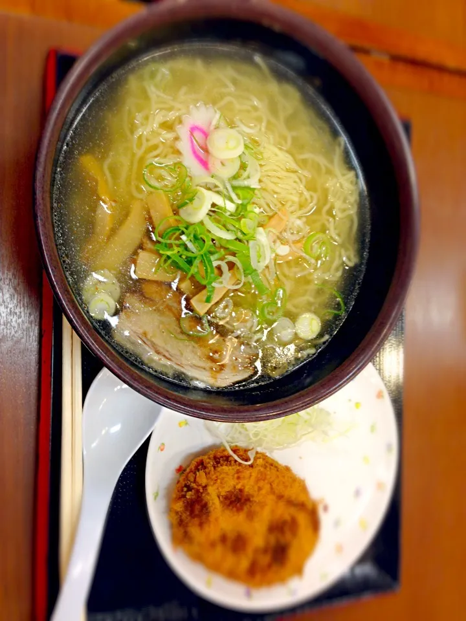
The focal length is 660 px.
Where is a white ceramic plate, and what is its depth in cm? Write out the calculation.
Position in the image: (326, 479)
Edge pixels: (159, 543), (396, 454)
Span in the image = √((396 − 159)² + (543 − 454)²) = 253 px
Real span ≈ 16.5 cm
Depth = focal length × real span / span in the image = 660 × 16.5 / 253 = 43.0 cm
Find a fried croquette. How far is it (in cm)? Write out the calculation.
Position in the image: (244, 517)
Edge pixels: (177, 484), (312, 551)
Span in the image = √((312 − 177)² + (551 − 484)²) = 151 px
Real span ≈ 9.4 cm
Depth = focal length × real span / span in the image = 660 × 9.4 / 151 = 41.1 cm
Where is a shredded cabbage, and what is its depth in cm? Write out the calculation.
Position in the image: (275, 431)
Edge pixels: (215, 436), (332, 425)
Span in the image = √((332 − 215)² + (436 − 425)²) = 118 px
Real span ≈ 7.3 cm
Depth = focal length × real span / span in the image = 660 × 7.3 / 118 = 40.8 cm
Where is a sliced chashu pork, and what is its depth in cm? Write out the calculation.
Position in the image: (174, 345)
Edge pixels: (123, 309), (248, 376)
Span in the image = √((248 − 123)² + (376 − 309)²) = 142 px
Real span ≈ 7.9 cm
Depth = focal length × real span / span in the image = 660 × 7.9 / 142 = 36.7 cm
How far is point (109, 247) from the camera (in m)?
0.361
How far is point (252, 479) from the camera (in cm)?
40.6
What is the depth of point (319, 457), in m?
0.426
